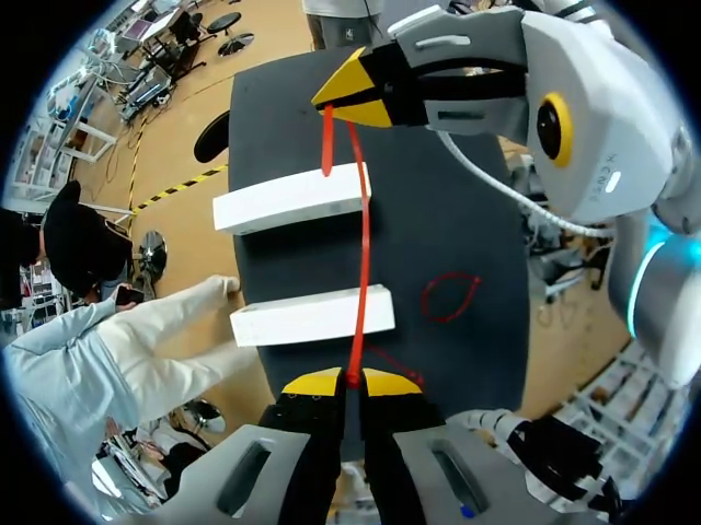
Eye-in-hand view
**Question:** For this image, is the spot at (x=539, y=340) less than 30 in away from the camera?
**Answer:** nope

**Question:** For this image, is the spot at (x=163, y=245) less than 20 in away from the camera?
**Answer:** nope

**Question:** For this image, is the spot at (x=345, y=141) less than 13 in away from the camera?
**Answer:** nope

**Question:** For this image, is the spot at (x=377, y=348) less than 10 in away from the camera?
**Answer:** nope

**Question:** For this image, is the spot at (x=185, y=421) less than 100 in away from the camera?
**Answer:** yep

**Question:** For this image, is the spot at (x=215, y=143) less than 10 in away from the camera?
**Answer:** nope

